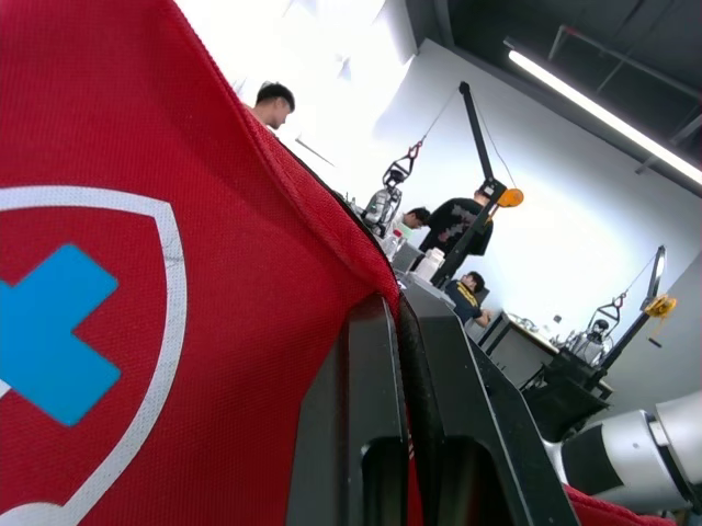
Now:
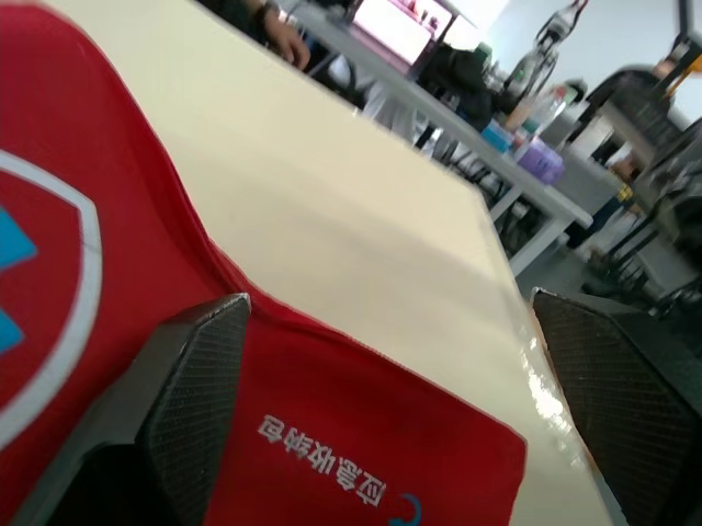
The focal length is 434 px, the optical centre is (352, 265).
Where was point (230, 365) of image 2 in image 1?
on the gripper
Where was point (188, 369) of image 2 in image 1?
on the gripper
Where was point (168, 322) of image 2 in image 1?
on the gripper
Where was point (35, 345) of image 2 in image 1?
on the gripper
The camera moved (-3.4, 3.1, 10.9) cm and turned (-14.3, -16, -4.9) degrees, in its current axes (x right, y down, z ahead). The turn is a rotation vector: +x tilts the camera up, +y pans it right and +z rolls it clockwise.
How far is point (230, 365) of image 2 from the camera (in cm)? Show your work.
In image 1: it moves with the camera, so can't triangulate
Depth ≈ 8.5 cm
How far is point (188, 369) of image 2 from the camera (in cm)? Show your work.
In image 1: it moves with the camera, so can't triangulate
Depth ≈ 6.8 cm
